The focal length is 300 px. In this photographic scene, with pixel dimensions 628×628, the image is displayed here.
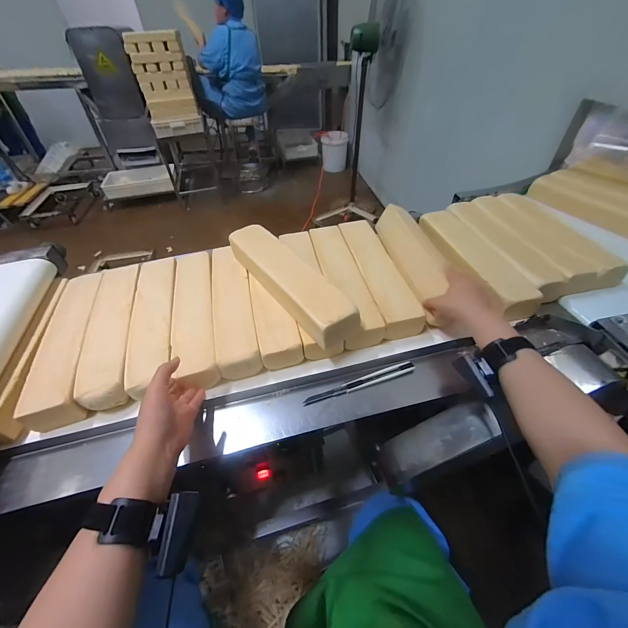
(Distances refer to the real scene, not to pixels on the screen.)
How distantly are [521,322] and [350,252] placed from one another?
1.144 feet

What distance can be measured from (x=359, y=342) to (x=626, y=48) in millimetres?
1021

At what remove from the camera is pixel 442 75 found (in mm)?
1346

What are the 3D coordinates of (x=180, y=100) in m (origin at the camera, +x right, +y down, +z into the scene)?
(-0.834, -1.330, 1.873)

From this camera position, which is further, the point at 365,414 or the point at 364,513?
the point at 364,513

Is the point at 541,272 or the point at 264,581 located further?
the point at 264,581

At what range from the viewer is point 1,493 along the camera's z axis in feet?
1.287

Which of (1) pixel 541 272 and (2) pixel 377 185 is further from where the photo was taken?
(2) pixel 377 185

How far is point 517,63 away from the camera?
1.083m

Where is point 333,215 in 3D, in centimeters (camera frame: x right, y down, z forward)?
(14.3, -73.9, 225.1)

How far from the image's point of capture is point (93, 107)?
2.098 metres

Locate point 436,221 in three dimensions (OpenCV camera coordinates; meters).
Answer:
(0.290, -0.218, 0.709)

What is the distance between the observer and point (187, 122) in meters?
1.979

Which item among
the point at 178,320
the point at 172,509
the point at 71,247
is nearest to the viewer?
the point at 172,509

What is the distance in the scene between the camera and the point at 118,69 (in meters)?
1.936

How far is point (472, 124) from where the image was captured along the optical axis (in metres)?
1.347

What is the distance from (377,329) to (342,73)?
2.443m

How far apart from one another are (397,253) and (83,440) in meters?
0.655

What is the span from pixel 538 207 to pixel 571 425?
598 mm

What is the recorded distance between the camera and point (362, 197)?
7.641 ft

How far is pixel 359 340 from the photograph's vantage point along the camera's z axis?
536 millimetres

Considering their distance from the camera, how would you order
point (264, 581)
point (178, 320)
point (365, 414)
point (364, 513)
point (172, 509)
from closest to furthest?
point (172, 509)
point (365, 414)
point (178, 320)
point (364, 513)
point (264, 581)

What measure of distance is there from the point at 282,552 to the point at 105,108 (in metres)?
2.819
